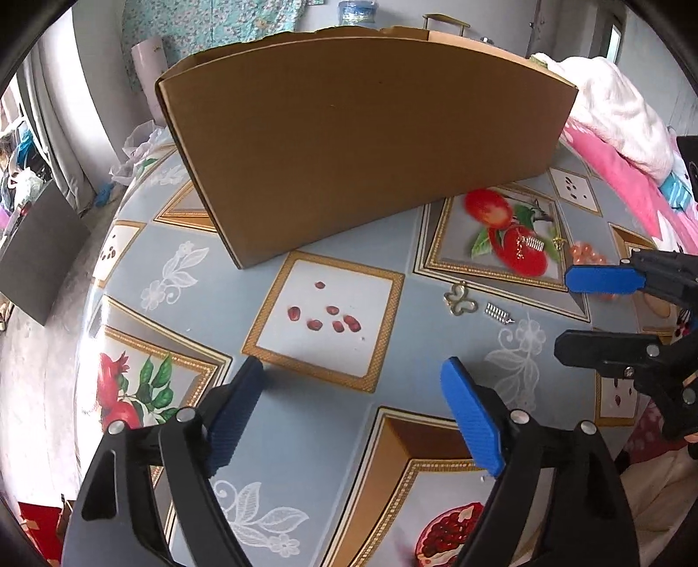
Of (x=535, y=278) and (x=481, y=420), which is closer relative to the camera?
(x=481, y=420)

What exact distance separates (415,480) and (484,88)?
0.623 ft

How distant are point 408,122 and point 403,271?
0.254 ft

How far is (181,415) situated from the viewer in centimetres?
6.5

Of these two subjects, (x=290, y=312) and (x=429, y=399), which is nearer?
(x=429, y=399)

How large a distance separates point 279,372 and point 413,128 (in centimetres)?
13.1

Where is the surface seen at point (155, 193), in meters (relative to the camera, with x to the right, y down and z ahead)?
(-0.182, -0.094, 0.191)

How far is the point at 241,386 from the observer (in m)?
0.088

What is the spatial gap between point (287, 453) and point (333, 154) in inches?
5.11

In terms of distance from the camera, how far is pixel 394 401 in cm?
10.7

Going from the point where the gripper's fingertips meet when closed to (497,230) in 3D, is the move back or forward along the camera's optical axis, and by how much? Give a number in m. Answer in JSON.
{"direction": "forward", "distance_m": 0.028}

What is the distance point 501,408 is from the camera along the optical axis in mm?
72

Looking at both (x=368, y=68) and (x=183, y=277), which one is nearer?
(x=368, y=68)

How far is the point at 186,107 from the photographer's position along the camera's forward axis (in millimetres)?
60

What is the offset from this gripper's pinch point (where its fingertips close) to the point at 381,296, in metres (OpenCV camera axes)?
(0.017, -0.033, 0.003)

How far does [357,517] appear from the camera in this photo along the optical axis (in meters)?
0.081

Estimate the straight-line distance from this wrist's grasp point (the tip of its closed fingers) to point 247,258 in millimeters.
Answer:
77

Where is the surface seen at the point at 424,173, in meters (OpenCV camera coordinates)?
(0.044, -0.070, 0.140)

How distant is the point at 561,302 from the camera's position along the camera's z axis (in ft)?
0.425

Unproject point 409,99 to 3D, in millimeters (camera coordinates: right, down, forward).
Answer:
(27, -85, 93)

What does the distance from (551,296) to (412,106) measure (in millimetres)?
134

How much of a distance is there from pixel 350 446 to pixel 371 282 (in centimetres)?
8.0

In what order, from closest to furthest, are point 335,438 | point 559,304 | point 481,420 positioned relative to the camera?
1. point 481,420
2. point 335,438
3. point 559,304

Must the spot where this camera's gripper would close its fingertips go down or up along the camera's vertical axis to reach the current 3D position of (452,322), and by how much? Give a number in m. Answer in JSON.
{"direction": "up", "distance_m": 0.020}

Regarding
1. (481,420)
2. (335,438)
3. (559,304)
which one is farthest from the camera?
(559,304)

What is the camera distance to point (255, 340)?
0.122m

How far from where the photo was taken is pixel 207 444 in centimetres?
6.1
